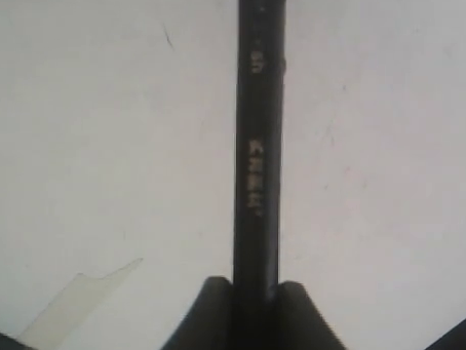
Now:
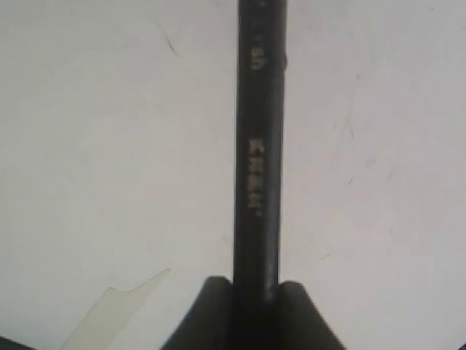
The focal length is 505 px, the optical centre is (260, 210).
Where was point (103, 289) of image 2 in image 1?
[73, 275]
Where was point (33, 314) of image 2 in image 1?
out of view
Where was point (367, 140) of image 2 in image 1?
[347, 149]
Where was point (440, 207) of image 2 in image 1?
[409, 220]
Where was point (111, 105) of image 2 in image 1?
[102, 90]
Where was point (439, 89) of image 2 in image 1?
[418, 107]
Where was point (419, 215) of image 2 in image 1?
[388, 226]
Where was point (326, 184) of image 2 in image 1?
[304, 188]
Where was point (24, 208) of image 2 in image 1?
[1, 186]
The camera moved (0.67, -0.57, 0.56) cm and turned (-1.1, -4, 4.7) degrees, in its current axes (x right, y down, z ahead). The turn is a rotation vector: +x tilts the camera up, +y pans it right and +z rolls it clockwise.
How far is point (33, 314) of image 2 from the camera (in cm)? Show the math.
Match in image 1: out of view, so can't triangulate
Depth by eye ≈ 26.5 cm
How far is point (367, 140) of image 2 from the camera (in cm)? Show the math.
Match in image 1: (347, 149)
Lens distortion: small
With the camera's turn undone = (347, 149) rotated by (1.1, 4, -4.7) degrees = (378, 130)
Parallax in x = 378 − 367 = 11 px
Pixels from centre = 378 − 260 = 118 px
Depth = (focal length × move right − pixels from centre × move ahead) / parallax = (505 × 0.67 − 118 × 0.56) / 11 = (338.35 − 66.08) / 11 = 272.27 / 11 = 24.8 cm
